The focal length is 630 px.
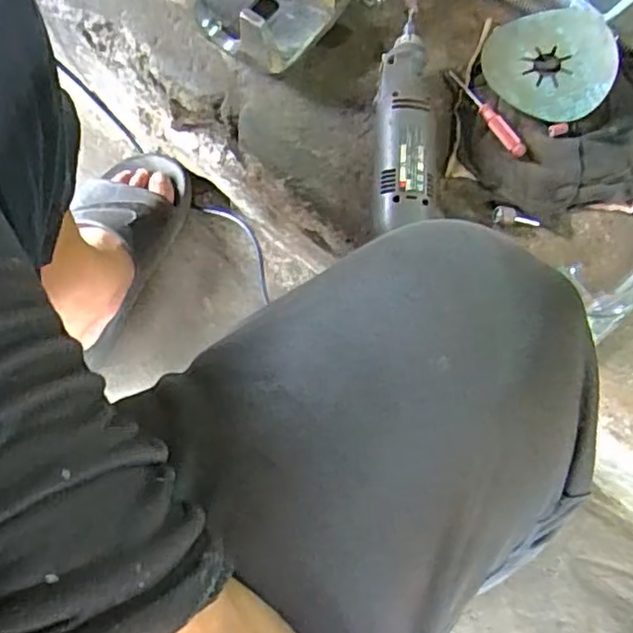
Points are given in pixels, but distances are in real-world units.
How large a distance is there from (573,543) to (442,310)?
0.52 meters

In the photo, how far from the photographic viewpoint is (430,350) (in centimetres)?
23.2

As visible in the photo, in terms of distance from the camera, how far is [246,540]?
21.9 centimetres

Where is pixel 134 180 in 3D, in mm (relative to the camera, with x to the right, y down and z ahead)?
(-206, -154, 717)

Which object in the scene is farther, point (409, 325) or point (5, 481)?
point (409, 325)

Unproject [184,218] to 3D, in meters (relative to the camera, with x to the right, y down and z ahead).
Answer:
(-0.155, -0.116, 0.744)

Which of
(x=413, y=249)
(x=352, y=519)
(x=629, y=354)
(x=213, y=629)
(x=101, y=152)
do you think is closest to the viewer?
(x=213, y=629)

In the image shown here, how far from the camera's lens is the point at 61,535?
16.4 centimetres

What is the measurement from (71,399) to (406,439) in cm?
11.4

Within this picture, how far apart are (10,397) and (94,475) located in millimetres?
32

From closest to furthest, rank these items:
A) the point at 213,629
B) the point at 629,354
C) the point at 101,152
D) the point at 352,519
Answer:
the point at 213,629 → the point at 352,519 → the point at 629,354 → the point at 101,152

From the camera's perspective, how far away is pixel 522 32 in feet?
1.78

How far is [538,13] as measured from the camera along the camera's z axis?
54.7 centimetres

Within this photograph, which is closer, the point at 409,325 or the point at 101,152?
the point at 409,325

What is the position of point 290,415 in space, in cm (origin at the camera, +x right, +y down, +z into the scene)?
(-1.0, 3.7, 23.4)

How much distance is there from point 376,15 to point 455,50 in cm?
7.6

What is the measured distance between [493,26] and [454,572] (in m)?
0.48

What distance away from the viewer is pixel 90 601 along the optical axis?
0.16m

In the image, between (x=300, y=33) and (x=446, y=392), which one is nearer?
(x=446, y=392)

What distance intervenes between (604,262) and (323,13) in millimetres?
308

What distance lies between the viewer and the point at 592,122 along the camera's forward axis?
516 millimetres

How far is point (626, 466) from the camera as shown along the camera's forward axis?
19.65 inches

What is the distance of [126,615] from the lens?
16.1 centimetres
